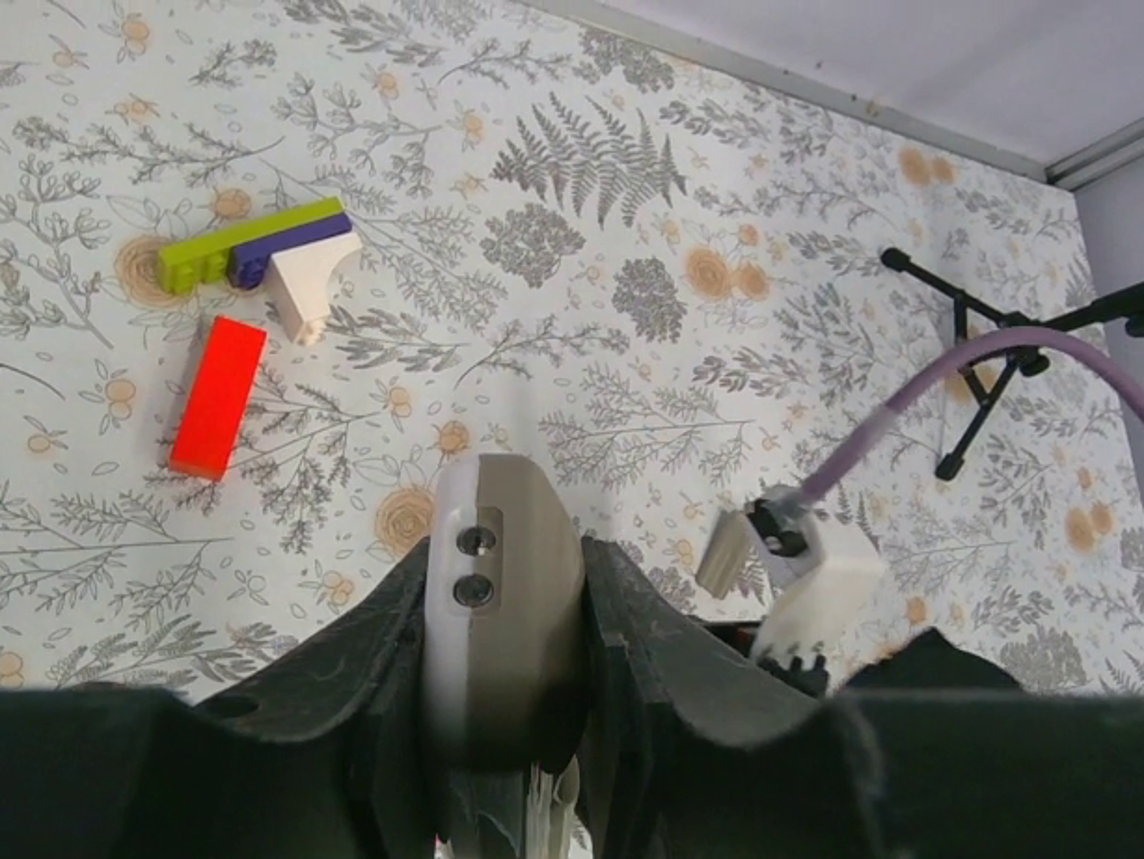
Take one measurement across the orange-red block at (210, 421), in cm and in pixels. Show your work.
Actual size: about 7.6 cm
Edges: (194, 475), (241, 325)
Size in pixels = sqrt((241 - 194)^2 + (475 - 325)^2) = 157 px
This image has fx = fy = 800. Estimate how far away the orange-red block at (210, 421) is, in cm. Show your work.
Depth = focal length * actual size / size in pixels = 800 * 7.6 / 157 = 38.7 cm
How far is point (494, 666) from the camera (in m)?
0.10
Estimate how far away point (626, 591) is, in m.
0.11
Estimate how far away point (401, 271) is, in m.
0.47
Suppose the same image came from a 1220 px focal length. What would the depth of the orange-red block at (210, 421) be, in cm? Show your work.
Depth = focal length * actual size / size in pixels = 1220 * 7.6 / 157 = 59.1 cm
